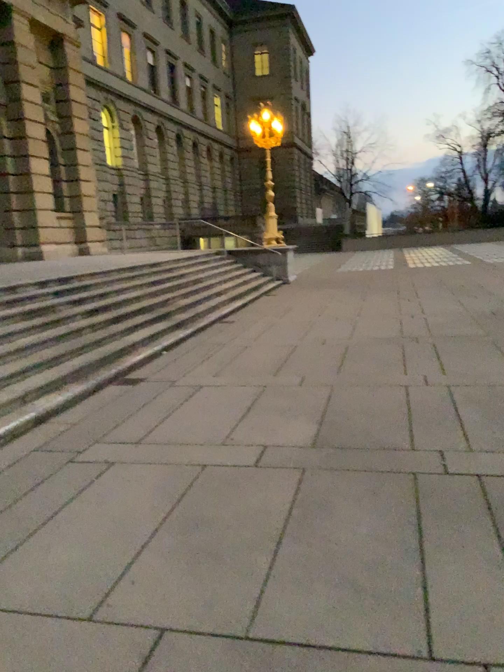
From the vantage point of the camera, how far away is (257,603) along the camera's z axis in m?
2.54

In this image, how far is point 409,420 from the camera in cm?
472

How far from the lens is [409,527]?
3.09m

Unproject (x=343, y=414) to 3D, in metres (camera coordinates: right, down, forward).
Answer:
(0.83, 0.77, 4.99)

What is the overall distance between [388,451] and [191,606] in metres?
2.06

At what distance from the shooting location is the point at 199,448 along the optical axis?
4441 millimetres

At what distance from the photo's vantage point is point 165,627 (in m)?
2.43

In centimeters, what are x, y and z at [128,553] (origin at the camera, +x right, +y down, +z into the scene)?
(-66, 122, 302)

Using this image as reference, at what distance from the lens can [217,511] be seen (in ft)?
11.2

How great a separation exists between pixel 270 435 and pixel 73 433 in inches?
68.5

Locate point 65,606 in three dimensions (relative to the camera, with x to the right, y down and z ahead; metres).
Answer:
(-0.86, 1.30, 2.61)

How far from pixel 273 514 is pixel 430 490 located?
3.31 feet

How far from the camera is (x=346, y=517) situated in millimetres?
3246

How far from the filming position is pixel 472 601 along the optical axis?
8.09ft

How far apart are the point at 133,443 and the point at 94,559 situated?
65.1 inches

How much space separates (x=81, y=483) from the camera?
3.96 m
